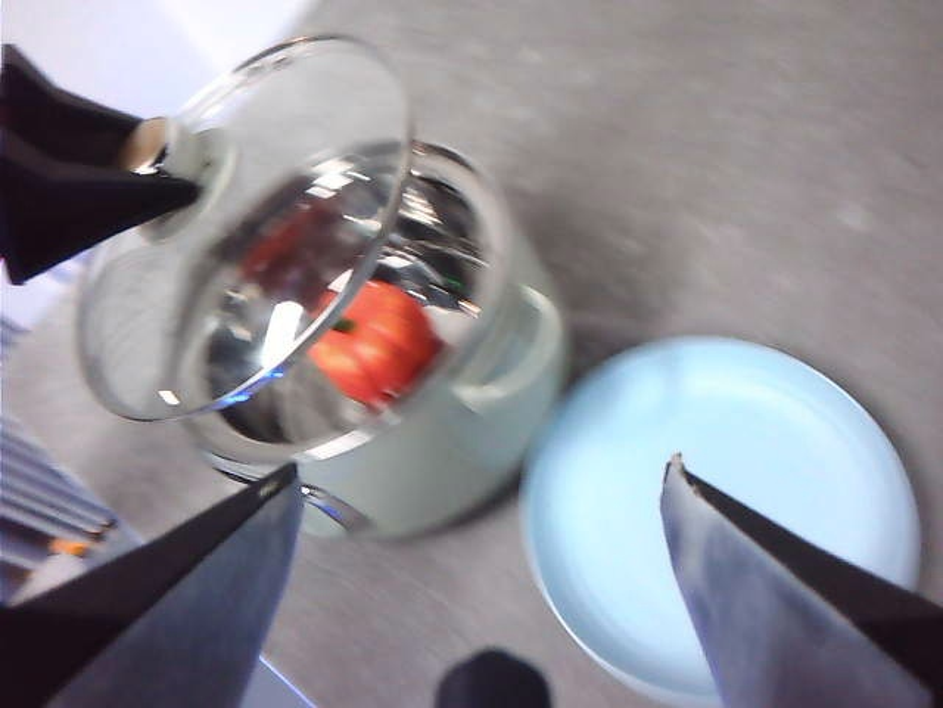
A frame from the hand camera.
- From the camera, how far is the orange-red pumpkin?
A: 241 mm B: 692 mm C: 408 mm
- C
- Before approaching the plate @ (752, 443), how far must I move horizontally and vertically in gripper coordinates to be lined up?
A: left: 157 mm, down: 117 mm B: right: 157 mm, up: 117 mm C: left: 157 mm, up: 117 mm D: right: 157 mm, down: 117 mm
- D
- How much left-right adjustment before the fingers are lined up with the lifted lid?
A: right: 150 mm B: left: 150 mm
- B
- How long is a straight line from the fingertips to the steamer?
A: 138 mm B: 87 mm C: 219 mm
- C
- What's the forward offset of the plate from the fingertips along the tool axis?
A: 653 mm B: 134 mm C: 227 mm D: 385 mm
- C
